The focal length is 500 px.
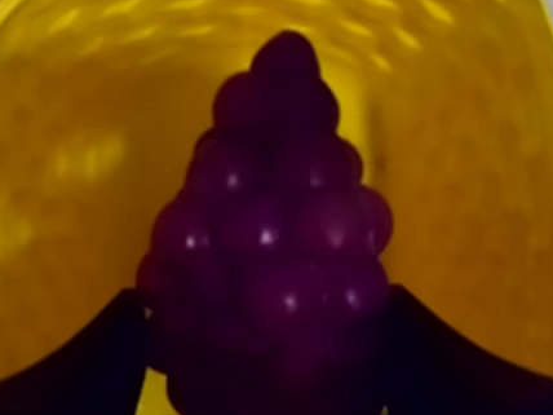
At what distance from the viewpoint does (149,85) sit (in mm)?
229

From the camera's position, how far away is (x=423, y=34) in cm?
18.9

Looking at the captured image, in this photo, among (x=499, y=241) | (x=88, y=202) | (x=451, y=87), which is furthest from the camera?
(x=88, y=202)

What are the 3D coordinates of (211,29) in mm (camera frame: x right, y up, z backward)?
(-29, 80, -212)

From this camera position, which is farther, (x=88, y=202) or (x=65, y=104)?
(x=88, y=202)

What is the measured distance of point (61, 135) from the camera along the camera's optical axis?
192mm

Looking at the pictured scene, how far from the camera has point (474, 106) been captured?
175 mm

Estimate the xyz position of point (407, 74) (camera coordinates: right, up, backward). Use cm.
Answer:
(5.9, 5.9, -21.1)

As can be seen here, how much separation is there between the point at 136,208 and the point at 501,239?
0.528ft

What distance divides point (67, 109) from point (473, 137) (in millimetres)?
163

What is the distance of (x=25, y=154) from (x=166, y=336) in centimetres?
9.6

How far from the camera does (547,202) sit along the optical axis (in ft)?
0.464

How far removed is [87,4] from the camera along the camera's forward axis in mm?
163

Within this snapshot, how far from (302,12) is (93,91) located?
0.321 feet

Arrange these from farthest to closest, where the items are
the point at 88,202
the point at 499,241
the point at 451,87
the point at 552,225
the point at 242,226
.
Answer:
the point at 88,202 > the point at 451,87 > the point at 499,241 > the point at 552,225 > the point at 242,226

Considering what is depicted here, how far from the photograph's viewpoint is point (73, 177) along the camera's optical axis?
20.4 centimetres

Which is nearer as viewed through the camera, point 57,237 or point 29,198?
point 29,198

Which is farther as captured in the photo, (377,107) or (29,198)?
(377,107)

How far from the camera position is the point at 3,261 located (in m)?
0.150

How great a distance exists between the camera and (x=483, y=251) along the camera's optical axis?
0.567 feet

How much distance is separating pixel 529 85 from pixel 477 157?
0.123ft

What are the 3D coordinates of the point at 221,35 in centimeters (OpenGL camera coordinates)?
(-2.5, 7.9, -21.9)

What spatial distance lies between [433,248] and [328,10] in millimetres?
110
